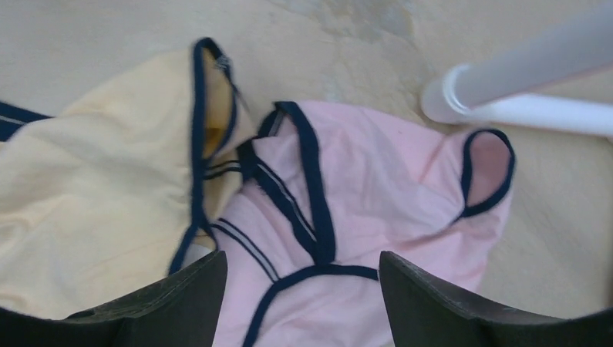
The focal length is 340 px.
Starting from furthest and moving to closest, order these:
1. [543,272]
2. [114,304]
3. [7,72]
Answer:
[543,272] → [7,72] → [114,304]

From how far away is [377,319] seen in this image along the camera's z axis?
0.259 m

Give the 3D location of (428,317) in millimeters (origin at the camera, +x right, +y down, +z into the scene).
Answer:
(32, 38, 88)

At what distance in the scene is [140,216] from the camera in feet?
0.779

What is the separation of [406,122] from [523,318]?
0.689ft

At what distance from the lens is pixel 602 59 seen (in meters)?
0.124

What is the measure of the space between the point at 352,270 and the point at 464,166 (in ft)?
0.371

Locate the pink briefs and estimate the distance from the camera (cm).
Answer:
(375, 210), 25.9 cm

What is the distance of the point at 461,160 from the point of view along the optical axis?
0.810 feet

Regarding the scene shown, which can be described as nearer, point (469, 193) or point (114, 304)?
point (114, 304)

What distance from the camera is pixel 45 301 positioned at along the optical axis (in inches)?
9.17

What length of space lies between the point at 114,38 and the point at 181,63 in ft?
0.264

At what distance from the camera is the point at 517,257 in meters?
0.272

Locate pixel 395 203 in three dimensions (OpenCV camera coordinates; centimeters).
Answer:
(7.0, 2.4, 26.1)

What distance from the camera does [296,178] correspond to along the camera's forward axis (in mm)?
252

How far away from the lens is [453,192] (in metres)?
0.245

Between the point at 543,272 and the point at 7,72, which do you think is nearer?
the point at 7,72

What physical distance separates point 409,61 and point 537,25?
11.8 cm
